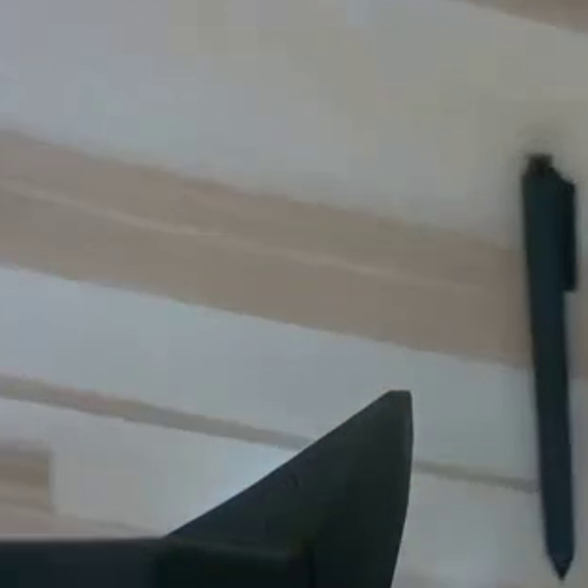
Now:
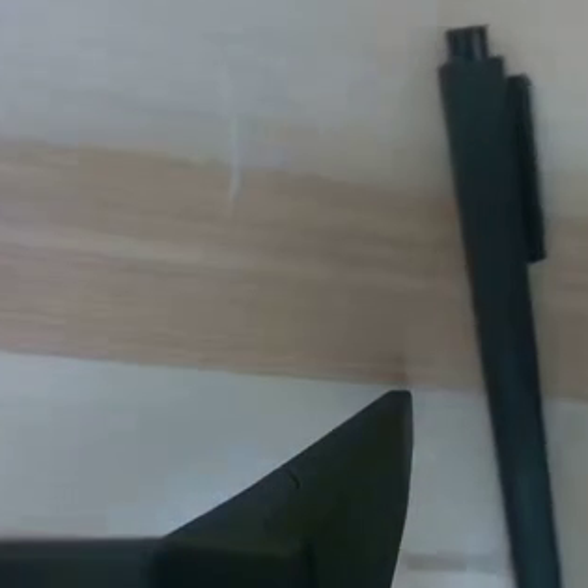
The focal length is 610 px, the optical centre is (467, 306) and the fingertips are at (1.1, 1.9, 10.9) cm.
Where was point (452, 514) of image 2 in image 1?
[500, 449]
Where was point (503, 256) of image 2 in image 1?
[549, 287]
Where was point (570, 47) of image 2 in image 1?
out of view
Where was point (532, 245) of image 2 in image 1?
[569, 282]
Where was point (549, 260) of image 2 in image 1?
[581, 291]
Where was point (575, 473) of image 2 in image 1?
out of view
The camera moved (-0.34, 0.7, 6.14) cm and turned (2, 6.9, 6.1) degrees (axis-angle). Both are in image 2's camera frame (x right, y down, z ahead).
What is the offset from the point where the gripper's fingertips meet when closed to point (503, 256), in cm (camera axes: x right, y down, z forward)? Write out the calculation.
Match in image 1: (549, 287)
Lens distortion: small
Corrected for the turn = (549, 287) rotated by (-2, -6.9, -6.1) degrees = (474, 304)
Disparity in y = 304 - 256 = 48 px
Pixels from centre = 304 - 306 = -2 px
Depth = (focal length * move down - pixels from centre * move ahead) / disparity = (610 * 0.7 - (-2) * 6.14) / 48 = (427 - (-12.28)) / 48 = 439.28 / 48 = 9.2 cm
Right of the camera = (x - centre x) * depth / focal length = (503 - 467) * 9.2 / 610 = 0.5 cm
Down from the camera = (y - centre y) * depth / focal length = (256 - 306) * 9.2 / 610 = -0.8 cm
Offset = (right, down, depth) - fingertips = (0.5, -0.8, 9.2) - (1.1, 1.9, 10.9) = (-0.6, -2.7, -1.7) cm
Between the fingers? no
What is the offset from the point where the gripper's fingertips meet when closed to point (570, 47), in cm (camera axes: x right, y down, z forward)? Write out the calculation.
Match in image 1: out of view, so can't triangulate
Depth ~ 9.3 cm
Right of the camera = (x - centre x) * depth / focal length = (570 - 467) * 9.3 / 610 = 1.6 cm
Down from the camera = (y - centre y) * depth / focal length = (47 - 306) * 9.3 / 610 = -3.9 cm
Offset = (right, down, depth) - fingertips = (1.6, -3.9, 9.3) - (1.1, 1.9, 10.9) = (0.5, -5.8, -1.6) cm
Between the fingers? no
